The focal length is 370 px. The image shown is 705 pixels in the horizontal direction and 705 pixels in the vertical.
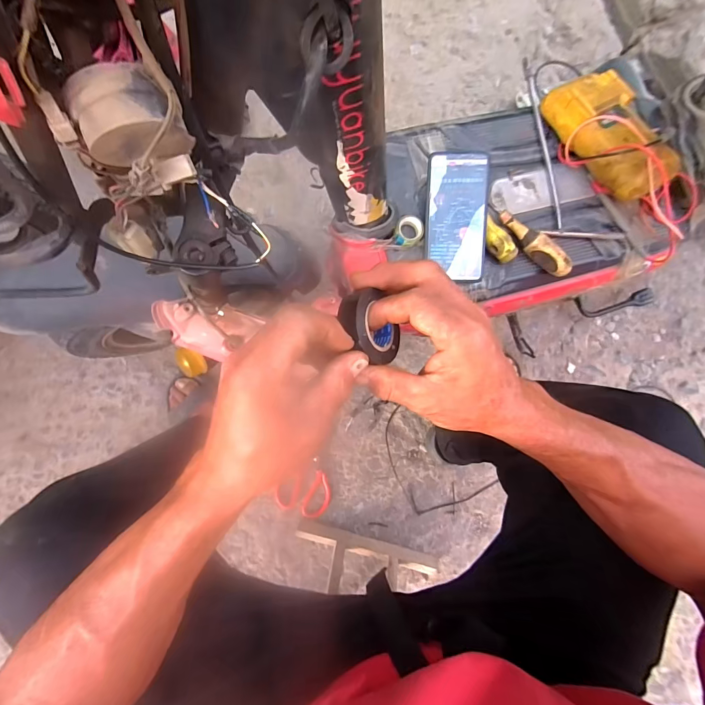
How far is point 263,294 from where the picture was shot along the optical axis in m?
0.712

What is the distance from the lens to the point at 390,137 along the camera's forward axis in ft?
1.695

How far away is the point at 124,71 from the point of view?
0.514 feet

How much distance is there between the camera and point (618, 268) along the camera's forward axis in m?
0.543

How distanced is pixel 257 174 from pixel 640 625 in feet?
3.370

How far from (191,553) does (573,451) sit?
10.73 inches

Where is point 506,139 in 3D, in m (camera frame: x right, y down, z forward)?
(0.222, -0.308, 0.530)

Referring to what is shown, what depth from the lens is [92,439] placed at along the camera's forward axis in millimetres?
800

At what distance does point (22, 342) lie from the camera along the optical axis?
80.2 cm

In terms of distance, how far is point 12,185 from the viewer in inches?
7.49

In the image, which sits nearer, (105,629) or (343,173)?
(105,629)

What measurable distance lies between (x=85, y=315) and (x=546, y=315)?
0.896 m

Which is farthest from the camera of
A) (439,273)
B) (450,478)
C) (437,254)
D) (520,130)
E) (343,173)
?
(450,478)

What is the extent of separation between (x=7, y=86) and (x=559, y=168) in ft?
1.977

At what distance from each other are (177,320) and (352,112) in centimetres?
27.6

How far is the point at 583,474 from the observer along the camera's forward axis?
0.905 ft

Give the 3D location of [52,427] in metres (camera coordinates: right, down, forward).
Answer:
(-0.652, 0.164, 0.799)

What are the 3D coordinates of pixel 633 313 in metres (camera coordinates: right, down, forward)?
(0.698, -0.097, 0.914)

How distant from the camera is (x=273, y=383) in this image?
21.1cm

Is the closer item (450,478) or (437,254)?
(437,254)

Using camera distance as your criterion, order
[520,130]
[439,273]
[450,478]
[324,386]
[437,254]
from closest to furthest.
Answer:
[324,386] → [439,273] → [437,254] → [520,130] → [450,478]

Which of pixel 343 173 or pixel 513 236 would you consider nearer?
pixel 343 173

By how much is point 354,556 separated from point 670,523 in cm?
64.8
